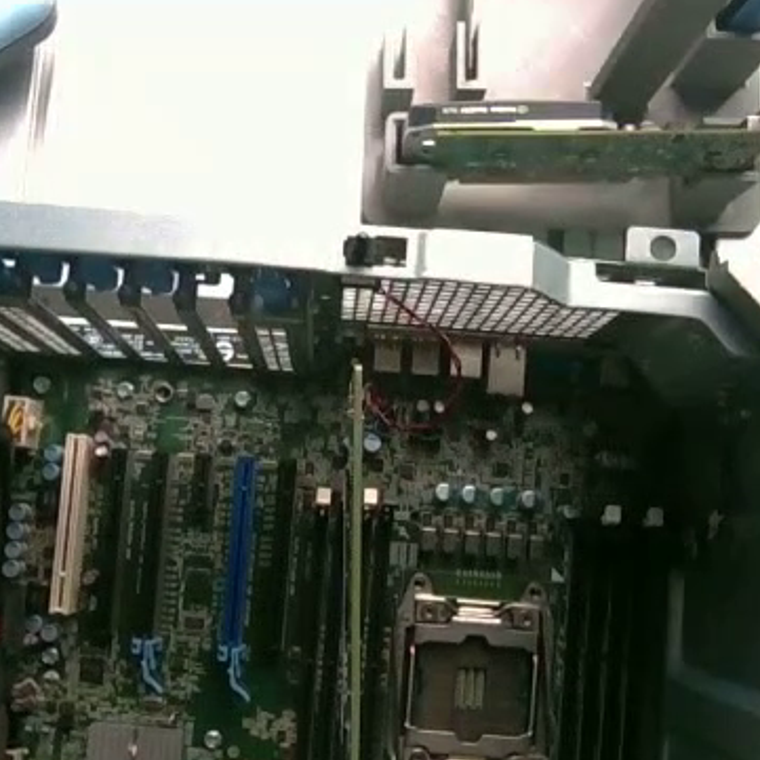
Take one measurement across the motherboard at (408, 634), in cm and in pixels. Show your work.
Real size ≈ 30.2 cm
Edges: (24, 644), (655, 628)
Size in pixels = √((655 − 24)² + (644 − 628)²) = 631 px
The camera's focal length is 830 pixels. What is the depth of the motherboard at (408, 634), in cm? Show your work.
Distance = focal length × real size ÷ size in pixels = 830 × 30.2 ÷ 631 = 39.7 cm
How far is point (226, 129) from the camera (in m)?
0.43
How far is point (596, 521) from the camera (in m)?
0.40
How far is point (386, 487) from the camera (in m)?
0.40
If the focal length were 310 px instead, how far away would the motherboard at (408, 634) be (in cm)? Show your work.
Distance = focal length × real size ÷ size in pixels = 310 × 30.2 ÷ 631 = 14.8 cm
